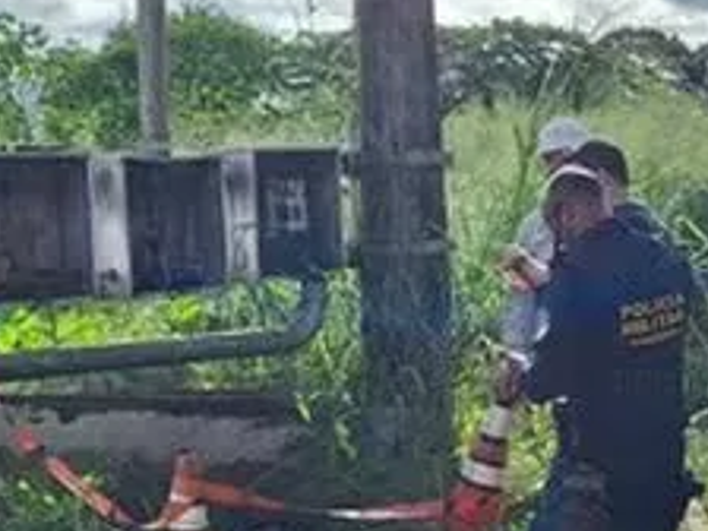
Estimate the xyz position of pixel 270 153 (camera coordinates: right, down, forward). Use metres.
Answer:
(-0.32, -0.42, 7.42)

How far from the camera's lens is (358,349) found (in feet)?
25.6

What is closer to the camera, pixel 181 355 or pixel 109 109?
pixel 181 355

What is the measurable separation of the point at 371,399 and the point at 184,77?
8285 mm

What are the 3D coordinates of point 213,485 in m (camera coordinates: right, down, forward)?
(-0.51, 0.80, 7.06)

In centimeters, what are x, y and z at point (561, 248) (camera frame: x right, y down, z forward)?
(58, -5, 543)

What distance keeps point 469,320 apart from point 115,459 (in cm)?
178

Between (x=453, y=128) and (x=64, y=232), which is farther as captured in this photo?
(x=453, y=128)

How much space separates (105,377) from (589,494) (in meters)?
3.01

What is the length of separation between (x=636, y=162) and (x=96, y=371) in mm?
6882

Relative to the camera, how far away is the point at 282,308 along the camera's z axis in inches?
320

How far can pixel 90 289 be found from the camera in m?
7.01

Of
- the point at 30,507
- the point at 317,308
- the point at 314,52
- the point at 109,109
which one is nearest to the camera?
the point at 30,507

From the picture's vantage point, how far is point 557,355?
533 centimetres

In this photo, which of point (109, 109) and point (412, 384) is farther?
point (109, 109)

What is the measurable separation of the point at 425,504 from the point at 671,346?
6.42 feet

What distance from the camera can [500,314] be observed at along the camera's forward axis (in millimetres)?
8327

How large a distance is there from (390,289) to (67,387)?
1349 millimetres

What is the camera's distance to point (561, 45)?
550 inches

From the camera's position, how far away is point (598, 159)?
6.50 meters

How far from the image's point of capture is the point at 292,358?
25.6ft

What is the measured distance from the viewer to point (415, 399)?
298 inches

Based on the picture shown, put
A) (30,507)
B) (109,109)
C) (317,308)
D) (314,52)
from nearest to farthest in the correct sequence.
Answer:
(30,507)
(317,308)
(314,52)
(109,109)
